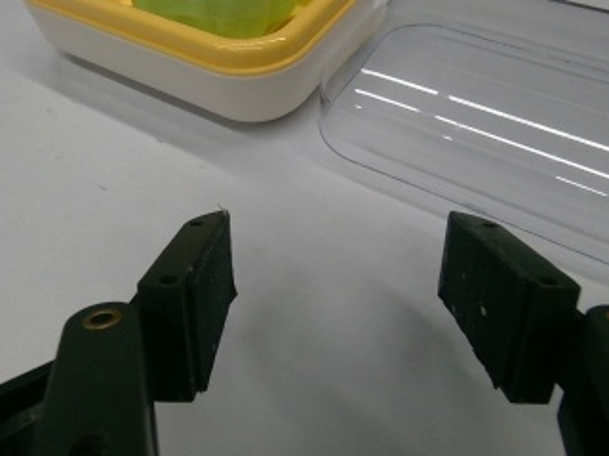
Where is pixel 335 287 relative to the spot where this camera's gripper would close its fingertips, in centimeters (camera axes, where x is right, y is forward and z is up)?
(0.1, 0.8, -1.1)

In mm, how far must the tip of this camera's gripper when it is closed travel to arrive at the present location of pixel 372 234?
22

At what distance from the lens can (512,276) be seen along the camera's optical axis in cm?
7.3

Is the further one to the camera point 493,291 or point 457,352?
point 457,352

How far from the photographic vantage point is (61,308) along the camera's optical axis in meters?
0.119

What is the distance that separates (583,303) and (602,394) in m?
0.070

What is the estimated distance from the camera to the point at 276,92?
0.139 metres

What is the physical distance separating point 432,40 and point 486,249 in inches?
5.37

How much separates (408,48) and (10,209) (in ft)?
0.552

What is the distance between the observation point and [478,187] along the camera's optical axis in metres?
0.139

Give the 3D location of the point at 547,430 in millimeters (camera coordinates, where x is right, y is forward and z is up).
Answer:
(58, 98, -49)

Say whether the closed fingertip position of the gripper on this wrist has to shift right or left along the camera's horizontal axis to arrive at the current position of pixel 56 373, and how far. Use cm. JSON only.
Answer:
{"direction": "left", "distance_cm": 4.1}

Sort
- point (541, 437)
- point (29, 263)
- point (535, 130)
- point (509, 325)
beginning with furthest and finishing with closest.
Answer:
point (535, 130) > point (29, 263) > point (541, 437) > point (509, 325)

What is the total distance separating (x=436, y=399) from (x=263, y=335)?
0.047 meters

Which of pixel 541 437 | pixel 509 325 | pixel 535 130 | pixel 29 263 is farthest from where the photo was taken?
pixel 535 130

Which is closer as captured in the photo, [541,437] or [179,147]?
[541,437]

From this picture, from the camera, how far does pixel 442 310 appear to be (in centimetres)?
11.6

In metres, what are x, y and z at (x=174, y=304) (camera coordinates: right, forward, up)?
(-0.021, 0.068, -0.013)

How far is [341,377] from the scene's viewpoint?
0.106 metres

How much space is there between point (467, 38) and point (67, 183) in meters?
0.175

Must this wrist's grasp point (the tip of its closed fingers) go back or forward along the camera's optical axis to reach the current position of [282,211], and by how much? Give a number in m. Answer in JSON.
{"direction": "forward", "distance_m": 0.023}

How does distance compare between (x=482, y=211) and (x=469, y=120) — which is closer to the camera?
(x=482, y=211)

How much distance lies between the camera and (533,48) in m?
0.179

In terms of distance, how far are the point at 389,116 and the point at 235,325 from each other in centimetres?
9.7

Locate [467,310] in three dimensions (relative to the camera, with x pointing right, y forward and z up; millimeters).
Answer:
(35, 90, -18)

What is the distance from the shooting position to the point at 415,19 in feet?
0.634

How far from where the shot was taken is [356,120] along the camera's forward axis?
0.157m
